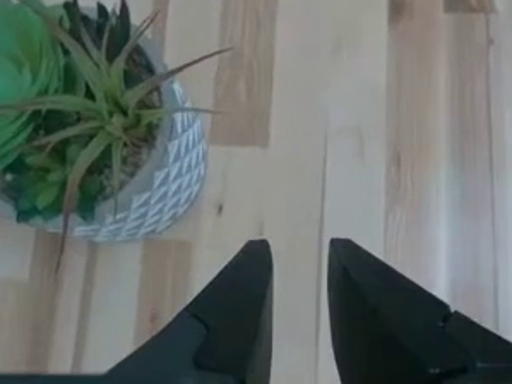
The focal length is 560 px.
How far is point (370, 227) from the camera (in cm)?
40.3
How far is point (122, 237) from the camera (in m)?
0.368
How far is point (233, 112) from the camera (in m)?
0.433
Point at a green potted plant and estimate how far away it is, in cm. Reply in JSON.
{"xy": [76, 60], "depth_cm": 28.2}
